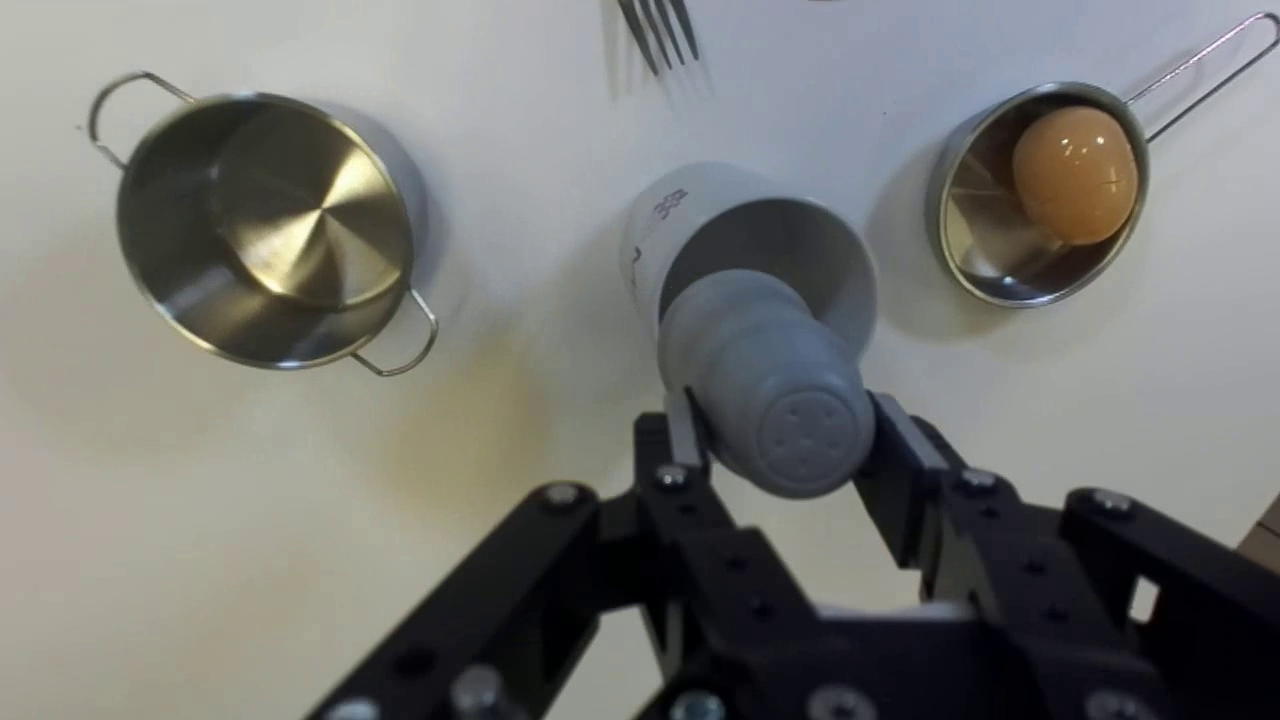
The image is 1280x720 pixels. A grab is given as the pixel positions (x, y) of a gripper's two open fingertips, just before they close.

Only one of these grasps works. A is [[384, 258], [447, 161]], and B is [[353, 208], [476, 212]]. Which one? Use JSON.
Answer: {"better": "B", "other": "slips"}

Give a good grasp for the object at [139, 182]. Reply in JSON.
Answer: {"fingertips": [[196, 76], [248, 152]]}

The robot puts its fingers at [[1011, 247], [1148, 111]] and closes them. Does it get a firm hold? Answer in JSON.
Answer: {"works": true}

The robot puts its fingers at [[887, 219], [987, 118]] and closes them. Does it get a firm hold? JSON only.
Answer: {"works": false, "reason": "finger_hits_object"}

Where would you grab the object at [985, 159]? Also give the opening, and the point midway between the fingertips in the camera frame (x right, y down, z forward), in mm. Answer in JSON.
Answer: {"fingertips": [[1006, 242], [1098, 69]], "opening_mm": 79, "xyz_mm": [181, -90, 326]}

